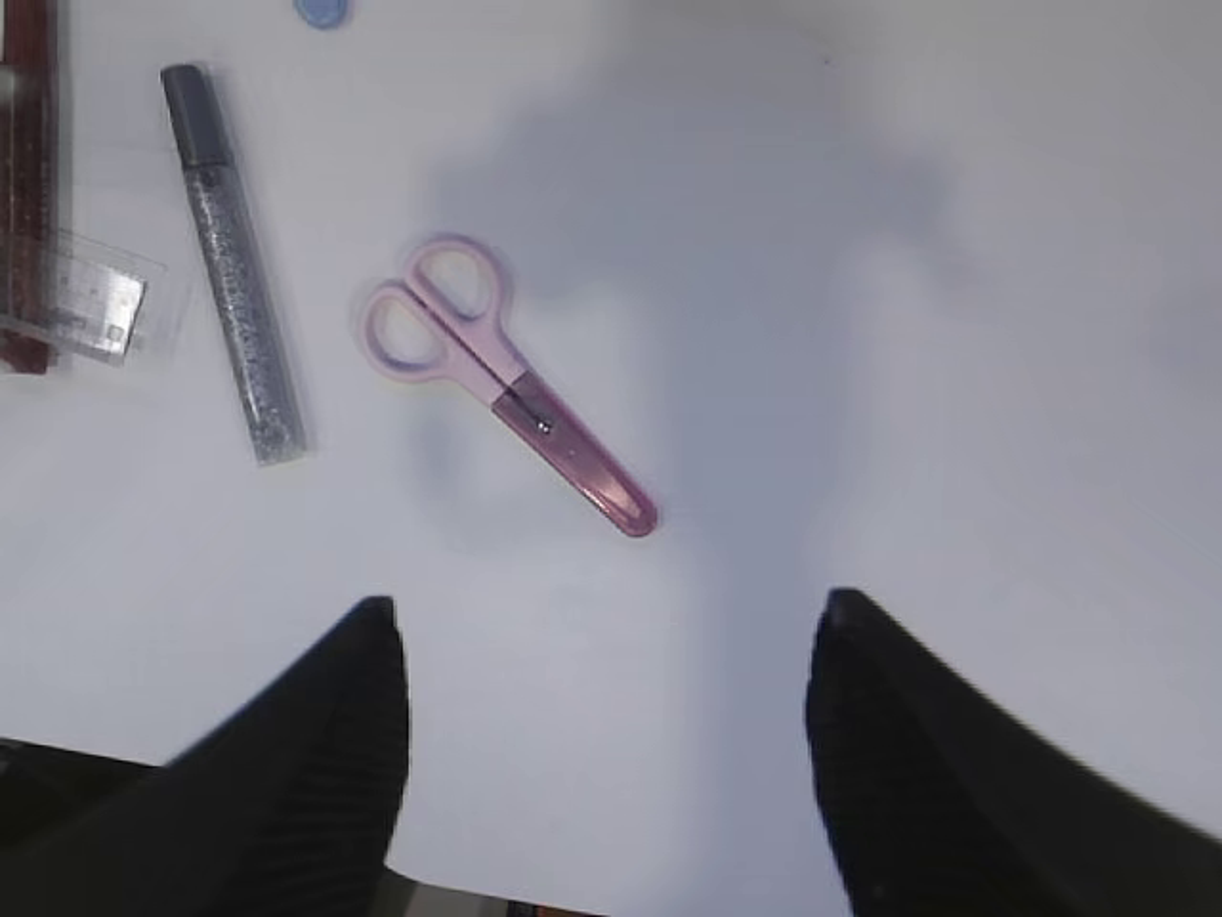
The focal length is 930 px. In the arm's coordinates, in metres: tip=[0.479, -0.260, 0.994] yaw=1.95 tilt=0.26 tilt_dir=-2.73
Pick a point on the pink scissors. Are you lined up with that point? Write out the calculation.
Pink scissors: at (506, 383)
Going straight down, the gripper lands at: (599, 400)
Error right in the picture ≈ -0.031 m
Error up in the picture ≈ 0.007 m
Picture right, in the arm's axes = (cos(yaw), sin(yaw)) = (cos(1.95), sin(1.95)) = (-0.370, 0.929)
Picture up, in the arm's axes = (-sin(yaw), cos(yaw)) = (-0.929, -0.370)
Move = error right × picture right + error up × picture up = -0.031 × (-0.370, 0.929) + 0.007 × (-0.929, -0.370) = (0.005, -0.031) m
Target = tip + move = (0.479, -0.260) + (0.005, -0.031) = (0.484, -0.291) m
Length of the move = √(0.005² + (-0.031)²) = 0.031 m
Lined up (within 0.02 m)? 0.031 ≥ 0.02, so no
